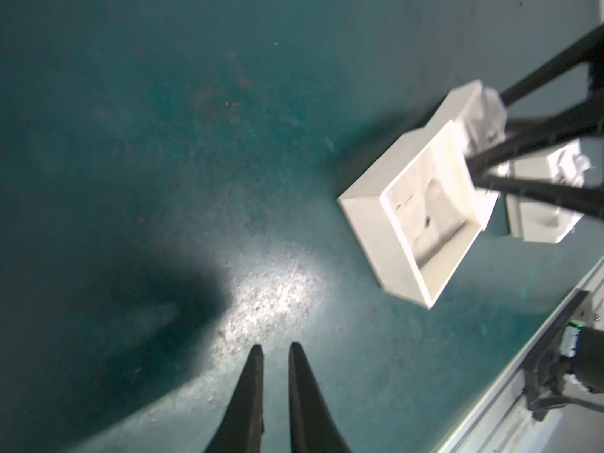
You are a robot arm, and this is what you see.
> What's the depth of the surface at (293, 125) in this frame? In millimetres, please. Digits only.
134
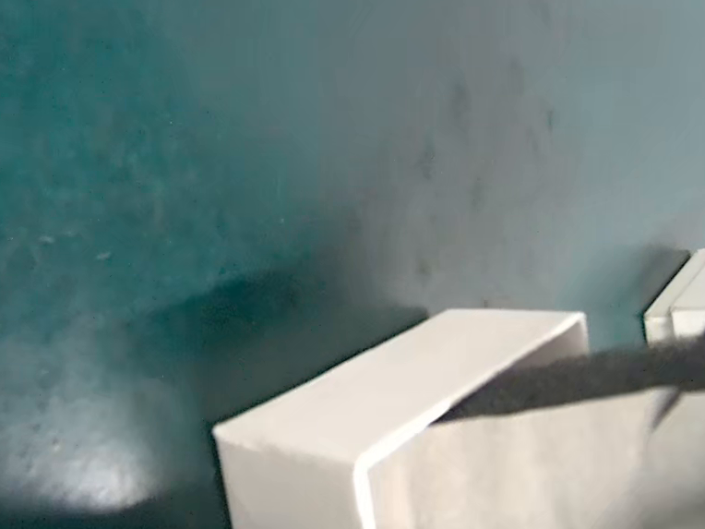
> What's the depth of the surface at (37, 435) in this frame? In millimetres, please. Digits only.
78
